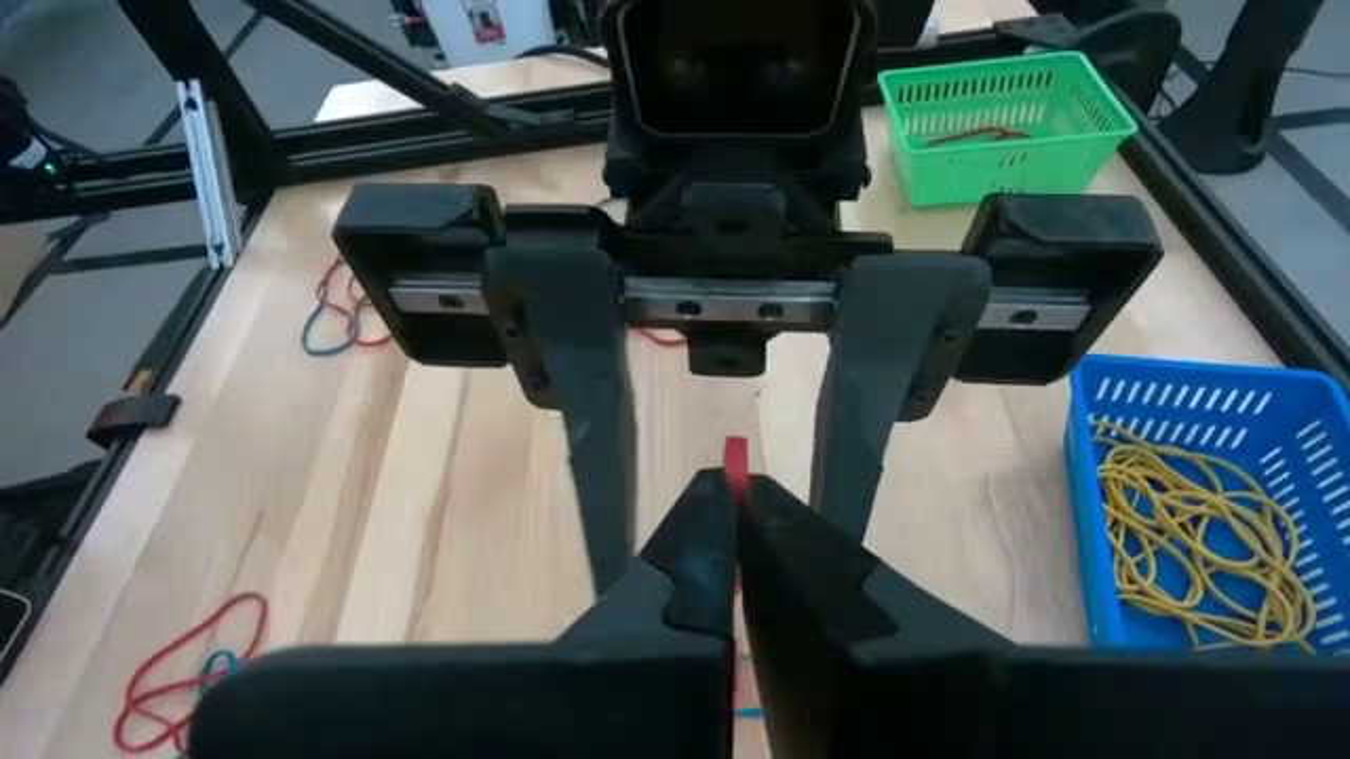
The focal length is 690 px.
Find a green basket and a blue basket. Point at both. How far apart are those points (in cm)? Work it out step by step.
Green basket: pixel (1043, 95), depth ≈ 53.1 cm
Blue basket: pixel (1254, 414), depth ≈ 33.4 cm
Offset across the image ≈ 24.1 cm
Depth offset = 53.1 - 33.4 = 19.7 cm
Straight-line distance = √(offset across the image² + depth offset²) = √(24.1² + 19.7²) = 31.1 cm
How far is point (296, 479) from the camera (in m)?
0.42
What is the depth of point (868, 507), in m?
0.13
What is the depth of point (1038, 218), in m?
0.14
